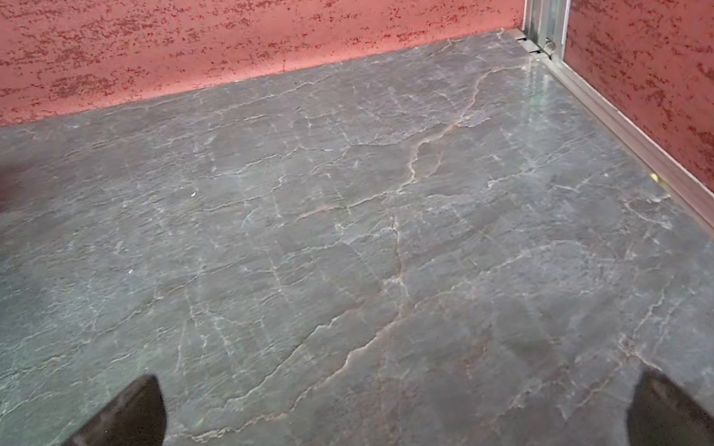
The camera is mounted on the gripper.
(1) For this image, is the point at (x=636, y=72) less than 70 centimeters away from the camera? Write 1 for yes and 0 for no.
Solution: 1
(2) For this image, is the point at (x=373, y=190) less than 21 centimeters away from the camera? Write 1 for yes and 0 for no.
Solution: 0
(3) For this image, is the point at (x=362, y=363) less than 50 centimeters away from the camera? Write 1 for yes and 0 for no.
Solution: 1
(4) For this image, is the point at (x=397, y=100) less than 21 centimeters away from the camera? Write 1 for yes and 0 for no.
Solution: 0
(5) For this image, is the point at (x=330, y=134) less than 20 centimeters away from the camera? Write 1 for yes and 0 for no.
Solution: 0
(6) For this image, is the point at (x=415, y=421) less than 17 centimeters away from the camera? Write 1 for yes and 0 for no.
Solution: 0
